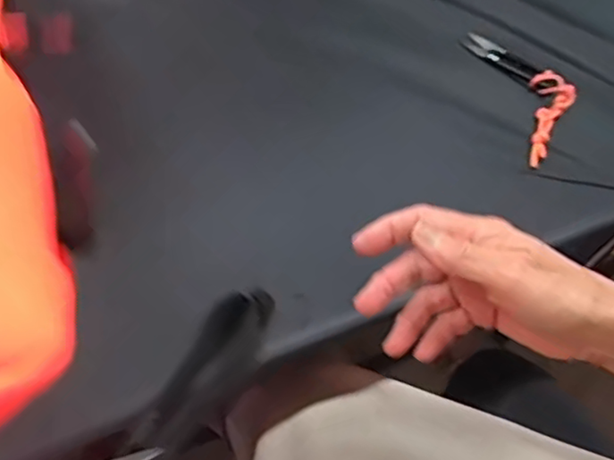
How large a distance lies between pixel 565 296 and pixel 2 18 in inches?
13.77

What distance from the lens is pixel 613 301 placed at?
0.35 metres

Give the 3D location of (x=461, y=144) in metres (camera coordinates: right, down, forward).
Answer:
(0.139, -0.077, 0.590)

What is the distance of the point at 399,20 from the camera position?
646 millimetres

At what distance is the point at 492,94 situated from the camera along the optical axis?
614 millimetres

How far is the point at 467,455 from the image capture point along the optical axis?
1.786 ft

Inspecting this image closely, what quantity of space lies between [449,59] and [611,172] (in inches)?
7.21

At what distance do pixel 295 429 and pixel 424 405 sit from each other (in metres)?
0.12

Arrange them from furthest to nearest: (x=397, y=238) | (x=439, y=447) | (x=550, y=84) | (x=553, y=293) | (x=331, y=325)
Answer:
(x=550, y=84)
(x=439, y=447)
(x=331, y=325)
(x=397, y=238)
(x=553, y=293)

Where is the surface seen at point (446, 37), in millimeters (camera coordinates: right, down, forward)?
(137, -190, 649)

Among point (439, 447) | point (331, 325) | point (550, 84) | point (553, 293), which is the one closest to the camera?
point (553, 293)

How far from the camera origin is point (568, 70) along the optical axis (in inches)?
25.06

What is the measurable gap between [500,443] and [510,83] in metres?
0.34

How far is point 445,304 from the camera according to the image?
40.9 centimetres

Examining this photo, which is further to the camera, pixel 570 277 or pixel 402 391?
pixel 402 391

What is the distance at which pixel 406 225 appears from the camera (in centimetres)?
39.4

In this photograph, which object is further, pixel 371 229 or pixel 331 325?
pixel 331 325

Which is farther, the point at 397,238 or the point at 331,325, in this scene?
the point at 331,325

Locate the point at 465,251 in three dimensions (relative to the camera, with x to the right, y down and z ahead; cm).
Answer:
(8.9, 1.3, 36.5)

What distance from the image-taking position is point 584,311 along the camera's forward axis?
34.7cm

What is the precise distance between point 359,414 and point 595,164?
0.991ft

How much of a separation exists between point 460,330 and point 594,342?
81 mm

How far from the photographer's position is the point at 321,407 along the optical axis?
1.746 ft
